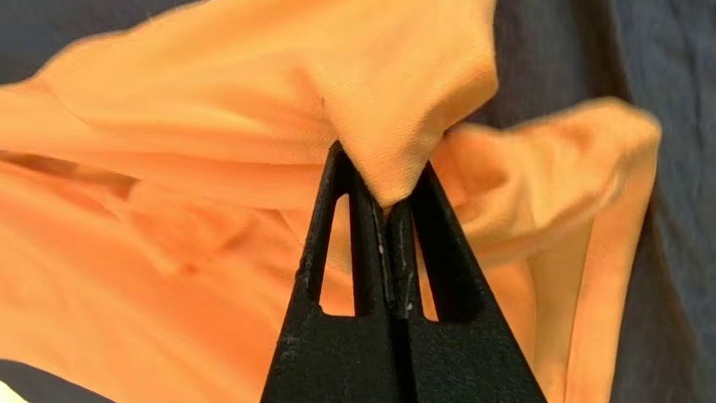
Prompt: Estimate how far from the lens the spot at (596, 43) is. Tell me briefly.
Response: Along the camera's viewing axis, the spot at (596, 43) is 17.5cm out.

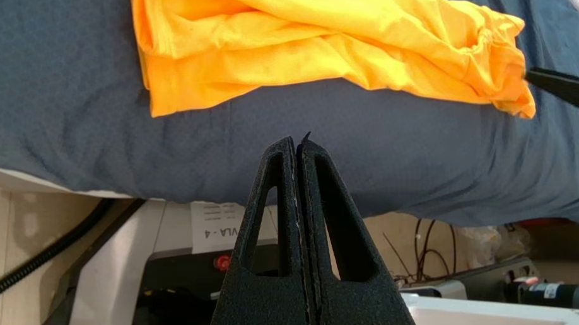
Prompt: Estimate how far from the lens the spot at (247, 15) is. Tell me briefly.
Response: Along the camera's viewing axis, the spot at (247, 15) is 33.7cm out.

